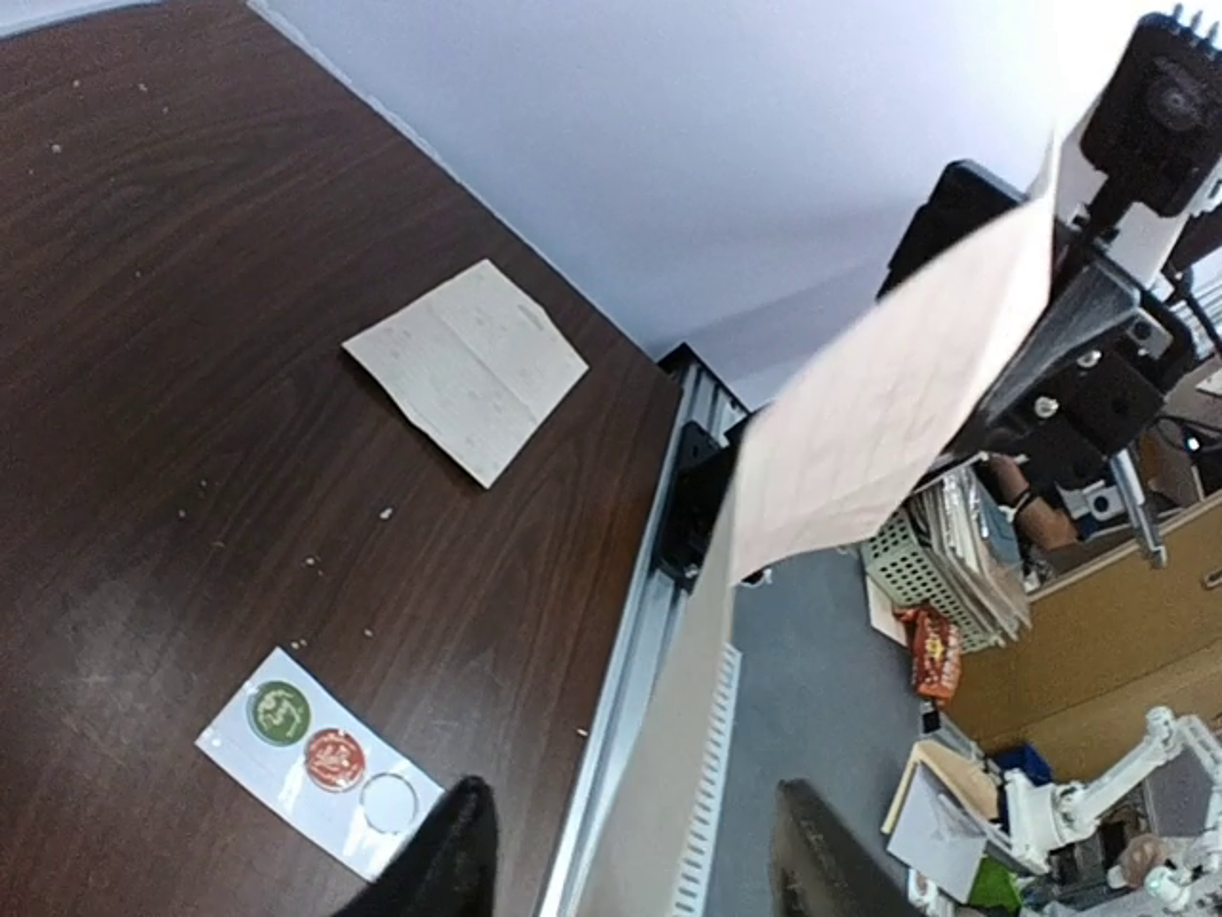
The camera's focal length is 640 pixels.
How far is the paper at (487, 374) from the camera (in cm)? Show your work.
True span ≈ 13.9 cm
Edge pixels: (409, 305), (541, 422)
Span in the image = sqrt((541 - 409)^2 + (422 - 305)^2) = 176 px
Distance = focal length * true span / span in the image = 640 * 13.9 / 176 = 50.5 cm
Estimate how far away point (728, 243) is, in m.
0.65
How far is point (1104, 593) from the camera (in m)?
2.31
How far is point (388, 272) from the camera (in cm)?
46.5
